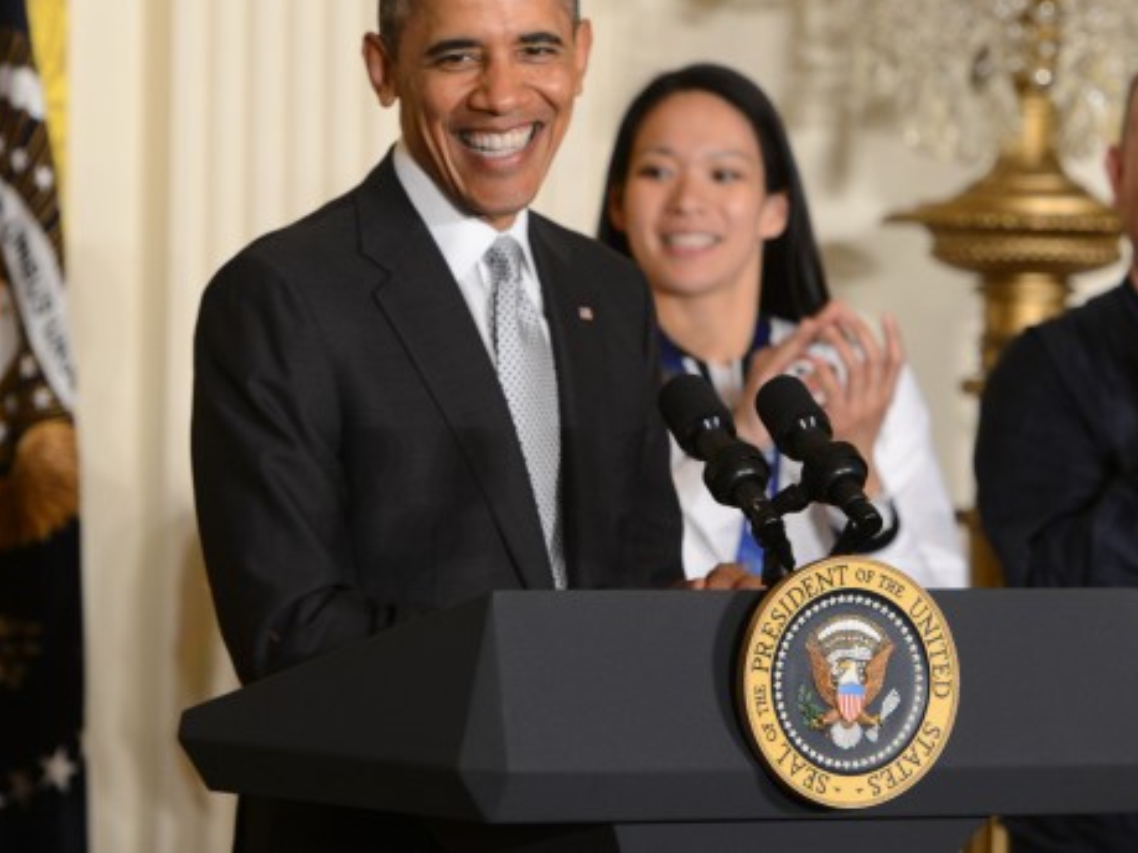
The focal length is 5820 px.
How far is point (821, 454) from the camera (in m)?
4.457
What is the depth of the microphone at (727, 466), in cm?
448.4
